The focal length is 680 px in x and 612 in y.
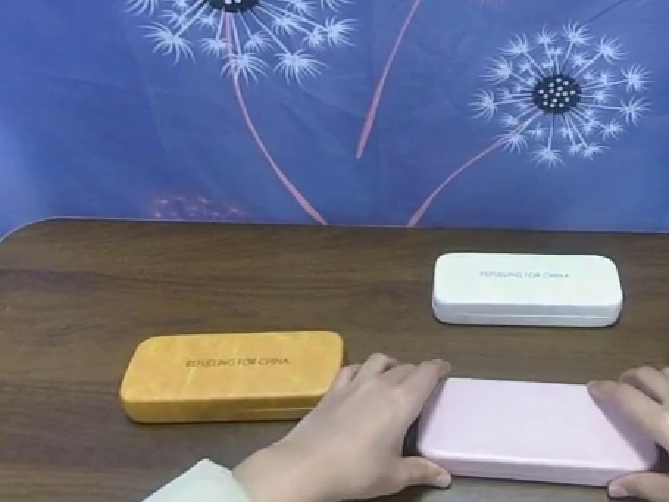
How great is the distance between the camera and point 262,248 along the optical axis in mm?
707

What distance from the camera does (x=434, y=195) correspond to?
26.00 inches

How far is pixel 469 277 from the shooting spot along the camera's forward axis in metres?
0.58

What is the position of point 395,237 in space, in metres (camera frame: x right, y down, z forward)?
(0.062, -0.015, 0.701)

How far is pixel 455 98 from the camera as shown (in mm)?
561

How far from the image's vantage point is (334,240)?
0.71 m

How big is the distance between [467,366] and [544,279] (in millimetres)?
107

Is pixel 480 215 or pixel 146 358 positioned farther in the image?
pixel 480 215

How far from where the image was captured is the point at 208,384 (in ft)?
1.75

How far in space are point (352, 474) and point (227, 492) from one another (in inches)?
2.70

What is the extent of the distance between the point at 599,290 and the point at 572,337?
0.167 ft

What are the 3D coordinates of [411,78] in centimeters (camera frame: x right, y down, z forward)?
(6.3, -15.8, 55.4)

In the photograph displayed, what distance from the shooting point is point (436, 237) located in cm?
69.8

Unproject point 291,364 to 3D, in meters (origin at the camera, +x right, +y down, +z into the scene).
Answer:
(-0.030, 0.093, 0.539)

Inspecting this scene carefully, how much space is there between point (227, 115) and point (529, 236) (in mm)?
321

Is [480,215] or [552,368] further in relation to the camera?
[480,215]

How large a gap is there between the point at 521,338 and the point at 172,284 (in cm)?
32.7

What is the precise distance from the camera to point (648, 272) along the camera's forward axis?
0.61 m

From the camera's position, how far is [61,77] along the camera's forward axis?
610 millimetres

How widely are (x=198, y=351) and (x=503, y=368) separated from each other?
236mm
